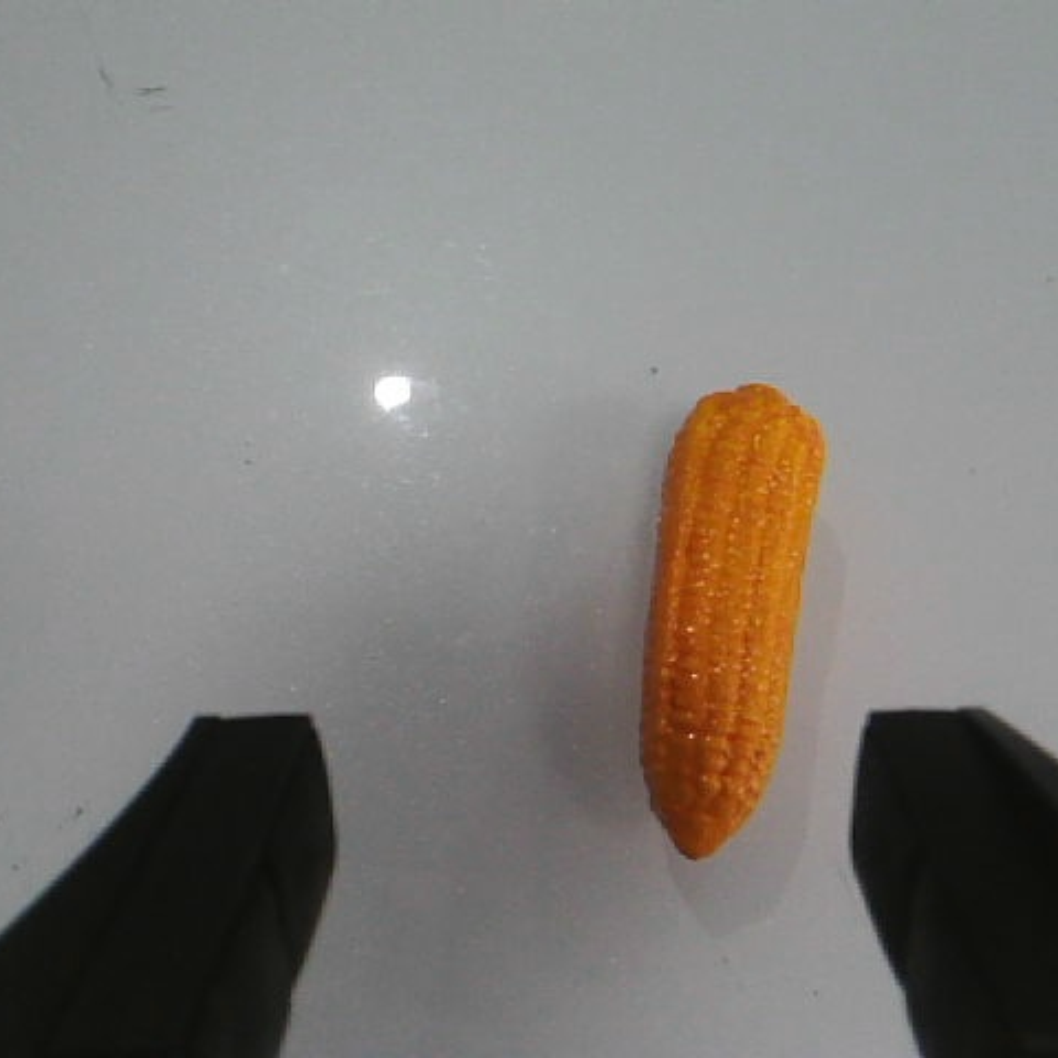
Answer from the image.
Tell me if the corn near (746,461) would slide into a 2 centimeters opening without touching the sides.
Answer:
No
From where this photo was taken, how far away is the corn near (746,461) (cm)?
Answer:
About 31.1 centimeters
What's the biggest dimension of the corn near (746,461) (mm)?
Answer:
About 136 millimeters
